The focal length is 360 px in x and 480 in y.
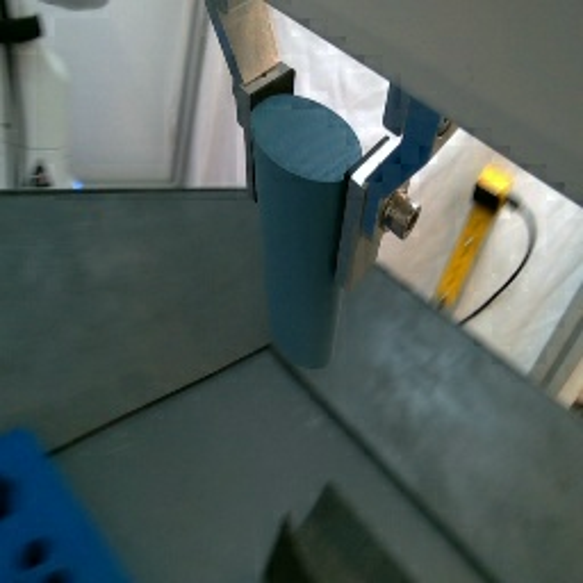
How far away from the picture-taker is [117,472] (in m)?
0.383

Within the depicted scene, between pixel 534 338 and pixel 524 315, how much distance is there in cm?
3.0

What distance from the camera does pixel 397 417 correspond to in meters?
0.526

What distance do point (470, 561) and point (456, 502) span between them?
53mm

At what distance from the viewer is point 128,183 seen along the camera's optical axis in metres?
1.018

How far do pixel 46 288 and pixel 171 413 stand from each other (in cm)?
18.2

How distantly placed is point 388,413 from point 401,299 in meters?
0.146

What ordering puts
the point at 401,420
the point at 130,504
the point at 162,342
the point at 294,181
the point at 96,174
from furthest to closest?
the point at 96,174 → the point at 401,420 → the point at 162,342 → the point at 130,504 → the point at 294,181

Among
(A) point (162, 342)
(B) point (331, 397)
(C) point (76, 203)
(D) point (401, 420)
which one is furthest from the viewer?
(B) point (331, 397)

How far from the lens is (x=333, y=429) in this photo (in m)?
0.539

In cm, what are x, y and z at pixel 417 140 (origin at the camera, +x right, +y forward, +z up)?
(3.4, 9.1, 3.0)

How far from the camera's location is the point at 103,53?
2.834 feet

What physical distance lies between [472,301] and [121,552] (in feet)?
1.949

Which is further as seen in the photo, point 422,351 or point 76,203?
point 422,351

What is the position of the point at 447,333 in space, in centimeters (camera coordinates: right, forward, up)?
(25.4, 55.5, -4.6)

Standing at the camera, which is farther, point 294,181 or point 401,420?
point 401,420

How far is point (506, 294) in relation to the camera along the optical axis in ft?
1.938

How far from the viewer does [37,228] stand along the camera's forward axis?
15.11 inches

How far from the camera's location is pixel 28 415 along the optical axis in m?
0.358

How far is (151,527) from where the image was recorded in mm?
355

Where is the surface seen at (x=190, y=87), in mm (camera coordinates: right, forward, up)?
(-254, 953, 416)

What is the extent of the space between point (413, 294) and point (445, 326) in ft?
0.206
